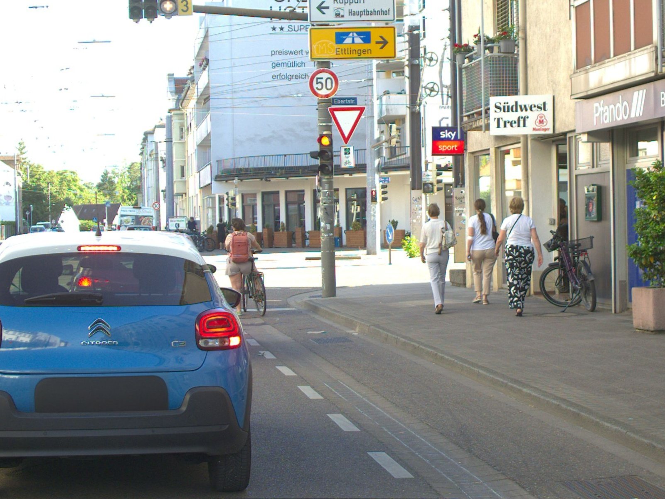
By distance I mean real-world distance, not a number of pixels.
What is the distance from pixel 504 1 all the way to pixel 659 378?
1449 centimetres

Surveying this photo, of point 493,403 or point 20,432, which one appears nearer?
point 20,432

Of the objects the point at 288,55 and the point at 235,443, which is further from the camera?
the point at 288,55

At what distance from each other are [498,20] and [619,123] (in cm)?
833

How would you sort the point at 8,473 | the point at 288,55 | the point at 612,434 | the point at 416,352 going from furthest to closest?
1. the point at 288,55
2. the point at 416,352
3. the point at 612,434
4. the point at 8,473

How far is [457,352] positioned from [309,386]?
245 centimetres

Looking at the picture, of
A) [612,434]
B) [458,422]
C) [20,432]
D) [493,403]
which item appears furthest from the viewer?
[493,403]

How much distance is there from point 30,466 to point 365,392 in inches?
222

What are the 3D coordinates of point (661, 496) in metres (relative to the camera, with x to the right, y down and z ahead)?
(1.83, 1.36, 7.94)

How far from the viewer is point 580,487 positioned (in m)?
8.23

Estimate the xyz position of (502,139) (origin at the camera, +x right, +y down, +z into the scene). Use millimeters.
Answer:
(3093, -1999, 25958)

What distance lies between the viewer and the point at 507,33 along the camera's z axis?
83.9 ft

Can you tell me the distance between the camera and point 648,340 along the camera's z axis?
15.4 m

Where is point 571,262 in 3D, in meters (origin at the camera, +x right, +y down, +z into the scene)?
(3.48, 0.19, 20.78)

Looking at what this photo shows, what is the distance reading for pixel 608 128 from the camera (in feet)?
61.7

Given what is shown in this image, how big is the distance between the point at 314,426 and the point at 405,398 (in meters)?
1.81

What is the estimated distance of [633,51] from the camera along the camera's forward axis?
17527 mm

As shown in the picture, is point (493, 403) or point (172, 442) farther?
point (493, 403)

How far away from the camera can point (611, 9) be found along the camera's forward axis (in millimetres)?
18188

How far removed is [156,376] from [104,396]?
286 millimetres

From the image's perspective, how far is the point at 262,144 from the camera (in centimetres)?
7810

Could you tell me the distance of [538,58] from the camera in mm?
23431

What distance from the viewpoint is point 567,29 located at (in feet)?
72.0
